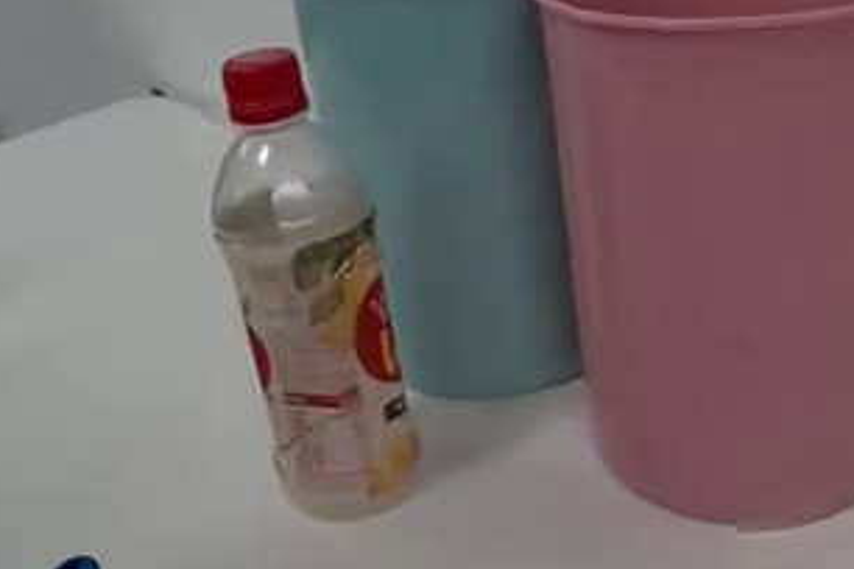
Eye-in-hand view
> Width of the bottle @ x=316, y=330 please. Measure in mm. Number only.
60
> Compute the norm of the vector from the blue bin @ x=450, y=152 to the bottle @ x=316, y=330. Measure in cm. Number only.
10.8
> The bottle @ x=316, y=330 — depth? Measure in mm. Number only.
453
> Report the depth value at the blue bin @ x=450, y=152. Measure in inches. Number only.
19.9
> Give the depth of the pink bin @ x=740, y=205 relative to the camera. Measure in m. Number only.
0.398
